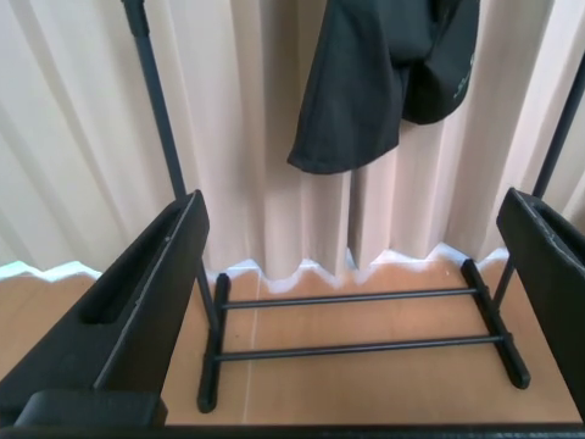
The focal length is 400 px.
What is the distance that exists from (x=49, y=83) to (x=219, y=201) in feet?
1.532

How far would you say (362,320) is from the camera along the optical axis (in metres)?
1.118

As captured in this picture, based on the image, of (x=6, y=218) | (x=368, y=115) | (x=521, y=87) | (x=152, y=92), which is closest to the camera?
(x=368, y=115)

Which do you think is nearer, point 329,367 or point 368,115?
point 368,115

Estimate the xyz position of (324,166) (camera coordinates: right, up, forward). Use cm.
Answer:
(4.5, 7.4, 55.5)

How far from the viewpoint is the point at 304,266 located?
1.287 meters

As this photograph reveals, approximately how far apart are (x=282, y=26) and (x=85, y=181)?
0.675m

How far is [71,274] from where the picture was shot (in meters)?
1.375

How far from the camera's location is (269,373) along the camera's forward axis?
1.011 m

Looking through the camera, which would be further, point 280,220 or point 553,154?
point 280,220

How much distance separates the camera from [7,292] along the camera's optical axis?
1.332m

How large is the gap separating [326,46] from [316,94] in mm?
57

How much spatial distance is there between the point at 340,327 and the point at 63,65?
0.912 m

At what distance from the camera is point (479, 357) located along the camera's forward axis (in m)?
0.992

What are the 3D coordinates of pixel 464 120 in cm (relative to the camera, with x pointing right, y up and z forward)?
(44.6, 25.8, 100.0)

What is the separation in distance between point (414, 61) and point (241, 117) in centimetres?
46.0

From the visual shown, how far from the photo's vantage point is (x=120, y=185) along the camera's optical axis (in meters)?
1.112

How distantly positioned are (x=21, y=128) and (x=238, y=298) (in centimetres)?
70.1

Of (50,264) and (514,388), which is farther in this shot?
(50,264)

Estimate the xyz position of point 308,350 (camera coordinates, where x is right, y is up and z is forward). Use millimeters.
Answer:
(44, -340, 1041)

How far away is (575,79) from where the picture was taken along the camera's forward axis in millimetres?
667

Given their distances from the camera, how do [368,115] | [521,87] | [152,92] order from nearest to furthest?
[368,115] < [152,92] < [521,87]

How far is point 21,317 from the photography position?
1.245m
